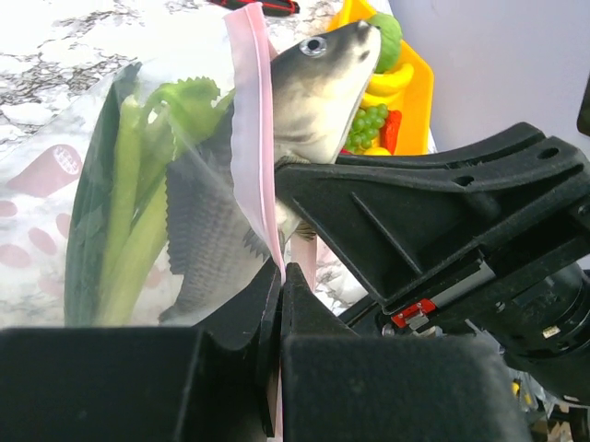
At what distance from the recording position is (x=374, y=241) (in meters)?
0.167

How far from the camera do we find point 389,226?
6.36 inches

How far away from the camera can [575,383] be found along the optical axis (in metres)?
0.182

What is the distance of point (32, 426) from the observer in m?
0.028

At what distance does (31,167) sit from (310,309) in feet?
1.159

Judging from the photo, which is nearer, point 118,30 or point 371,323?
point 118,30

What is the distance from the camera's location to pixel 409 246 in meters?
0.164

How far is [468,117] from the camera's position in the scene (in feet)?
2.544

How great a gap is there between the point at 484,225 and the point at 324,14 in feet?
2.040

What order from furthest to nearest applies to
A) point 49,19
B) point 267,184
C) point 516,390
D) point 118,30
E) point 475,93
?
point 516,390
point 475,93
point 118,30
point 49,19
point 267,184

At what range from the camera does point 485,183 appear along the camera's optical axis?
139 mm

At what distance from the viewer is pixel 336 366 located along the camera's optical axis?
0.031 meters

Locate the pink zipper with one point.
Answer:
(250, 110)

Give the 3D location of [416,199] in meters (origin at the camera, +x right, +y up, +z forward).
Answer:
(0.051, 0.011, 0.154)

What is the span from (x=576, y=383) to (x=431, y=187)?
0.442 feet

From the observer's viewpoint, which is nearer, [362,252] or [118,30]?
[362,252]

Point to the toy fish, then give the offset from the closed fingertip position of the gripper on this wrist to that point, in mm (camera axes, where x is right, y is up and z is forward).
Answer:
[313,83], offset (13, 77, -1)

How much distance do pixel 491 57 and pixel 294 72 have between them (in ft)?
2.388

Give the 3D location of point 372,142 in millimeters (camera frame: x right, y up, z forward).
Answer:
(134, 149, 643)

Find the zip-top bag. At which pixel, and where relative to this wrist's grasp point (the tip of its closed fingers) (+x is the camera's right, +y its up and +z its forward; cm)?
(55, 193), offset (-22.0, 4.8, 18.5)

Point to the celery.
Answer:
(130, 212)
